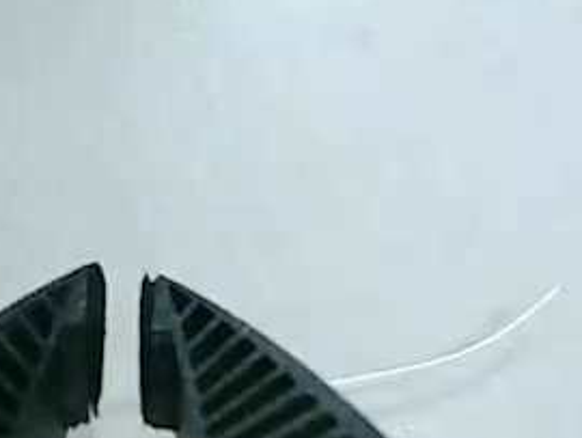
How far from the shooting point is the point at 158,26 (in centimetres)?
38.9

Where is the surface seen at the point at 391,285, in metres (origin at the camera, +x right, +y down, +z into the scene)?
(0.030, 0.020, 0.304)

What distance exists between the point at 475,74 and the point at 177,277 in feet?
0.555

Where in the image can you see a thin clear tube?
(466, 350)

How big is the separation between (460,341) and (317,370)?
4.5 centimetres

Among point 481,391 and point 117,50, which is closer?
point 481,391

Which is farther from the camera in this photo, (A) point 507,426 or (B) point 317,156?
(B) point 317,156

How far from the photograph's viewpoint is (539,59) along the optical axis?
414 mm

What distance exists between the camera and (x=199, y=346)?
120mm

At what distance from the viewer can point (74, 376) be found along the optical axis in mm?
127

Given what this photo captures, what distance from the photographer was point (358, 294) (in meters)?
0.299

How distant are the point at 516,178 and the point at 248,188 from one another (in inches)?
3.77

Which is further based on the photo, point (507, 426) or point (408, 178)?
point (408, 178)

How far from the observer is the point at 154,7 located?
400 millimetres

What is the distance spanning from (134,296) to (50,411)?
164 mm

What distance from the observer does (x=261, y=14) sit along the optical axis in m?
0.408

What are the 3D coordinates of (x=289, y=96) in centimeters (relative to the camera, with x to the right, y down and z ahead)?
(0.0, -4.7, 36.9)

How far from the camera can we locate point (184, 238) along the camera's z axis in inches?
11.96
